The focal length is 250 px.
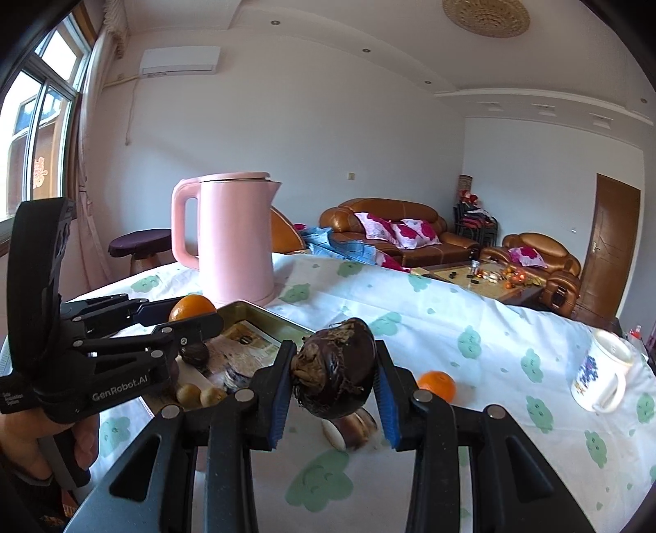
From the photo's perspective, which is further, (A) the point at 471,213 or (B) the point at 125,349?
(A) the point at 471,213

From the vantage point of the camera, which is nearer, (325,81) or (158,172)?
(158,172)

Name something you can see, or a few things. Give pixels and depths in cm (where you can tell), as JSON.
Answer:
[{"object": "small orange", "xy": [437, 385], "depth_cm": 23.3}, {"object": "tray", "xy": [266, 315], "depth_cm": 33.3}, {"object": "patterned mug", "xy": [600, 377]}, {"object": "tall pink kettle", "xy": [236, 242], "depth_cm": 37.5}, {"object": "jar", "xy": [354, 427], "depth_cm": 18.5}]

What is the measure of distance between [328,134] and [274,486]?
3.01 m

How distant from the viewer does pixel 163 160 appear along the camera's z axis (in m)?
1.75

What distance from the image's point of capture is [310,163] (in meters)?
2.56

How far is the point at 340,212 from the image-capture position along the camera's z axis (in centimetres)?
265.2

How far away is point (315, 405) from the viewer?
3.64 inches

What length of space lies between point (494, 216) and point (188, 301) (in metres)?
4.65

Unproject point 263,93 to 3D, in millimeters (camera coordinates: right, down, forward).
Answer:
(-694, -1947, 1989)

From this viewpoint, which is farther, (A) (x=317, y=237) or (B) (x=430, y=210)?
(B) (x=430, y=210)

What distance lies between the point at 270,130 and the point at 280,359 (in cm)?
269.5

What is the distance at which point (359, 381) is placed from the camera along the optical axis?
92mm

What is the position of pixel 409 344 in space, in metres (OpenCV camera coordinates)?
(0.116, 0.092, 0.353)

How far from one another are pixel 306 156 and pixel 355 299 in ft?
8.22

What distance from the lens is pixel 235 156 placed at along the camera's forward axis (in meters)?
2.11

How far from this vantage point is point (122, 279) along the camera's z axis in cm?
176.7

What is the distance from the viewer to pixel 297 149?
2.42m
